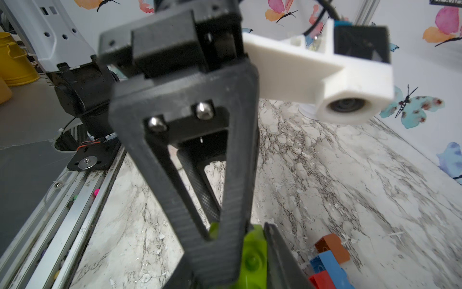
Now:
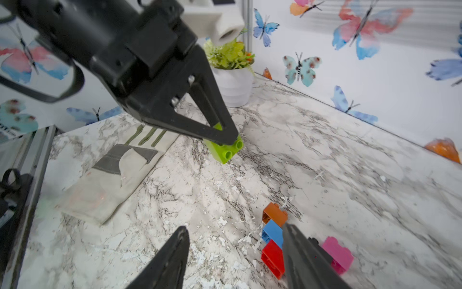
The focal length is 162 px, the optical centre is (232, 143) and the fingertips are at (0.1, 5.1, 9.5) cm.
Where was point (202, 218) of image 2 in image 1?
[254, 209]
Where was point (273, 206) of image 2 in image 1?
[336, 239]
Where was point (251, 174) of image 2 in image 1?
[313, 193]
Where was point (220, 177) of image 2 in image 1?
[280, 180]
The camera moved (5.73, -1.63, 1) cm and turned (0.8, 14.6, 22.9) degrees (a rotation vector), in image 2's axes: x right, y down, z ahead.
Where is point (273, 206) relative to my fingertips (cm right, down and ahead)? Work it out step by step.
Match in image 1: (336, 239)
Lens distortion: small, but non-square pixels can throw off triangulation
Estimated depth ≈ 24.3 cm
Right of the camera ≈ 6.3 cm
Down from the camera ≈ 8.8 cm
Offset = (right, down, depth) - fingertips = (6.3, 8.8, 24.3) - (0.1, 5.1, 9.5) = (6.2, 3.7, 14.8) cm
Between the fingers? no
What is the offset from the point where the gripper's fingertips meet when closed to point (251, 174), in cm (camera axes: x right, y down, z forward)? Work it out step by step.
Match in image 1: (313, 193)
Lens distortion: small
Corrected for the turn = (313, 193) rotated by (-0.8, -14.6, -22.9) degrees = (279, 166)
Shift in x = 279 - 251 = 28 px
Pixels from centre = 279 - 232 = 47 px
Depth = (focal length × move right - pixels from centre × move ahead) / shift = (162 × 5.73 - 47 × 1) / 28 = (928.26 - 47) / 28 = 881.26 / 28 = 31.5 cm
Right of the camera ≈ 3.7 cm
Down from the camera ≈ 5.6 cm
Offset = (right, down, depth) - fingertips = (3.7, 5.6, 31.5) - (0.1, 5.1, 9.5) = (3.6, 0.5, 22.0) cm
Between the fingers? no
